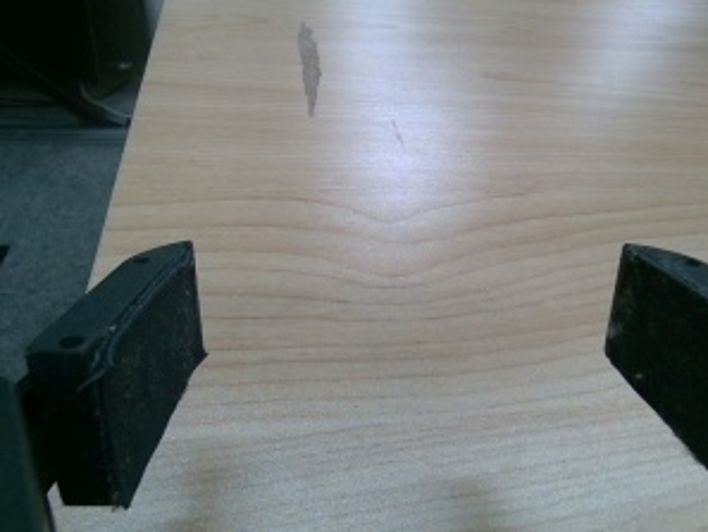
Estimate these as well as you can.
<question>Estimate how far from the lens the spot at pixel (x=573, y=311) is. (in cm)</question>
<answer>18.5</answer>
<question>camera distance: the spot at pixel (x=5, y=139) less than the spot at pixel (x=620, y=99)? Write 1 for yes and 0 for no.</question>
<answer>0</answer>
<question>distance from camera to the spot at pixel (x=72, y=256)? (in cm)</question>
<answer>111.0</answer>
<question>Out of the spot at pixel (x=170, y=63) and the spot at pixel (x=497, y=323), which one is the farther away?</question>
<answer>spot at pixel (x=170, y=63)</answer>
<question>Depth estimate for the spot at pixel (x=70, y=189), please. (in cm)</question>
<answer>124.8</answer>
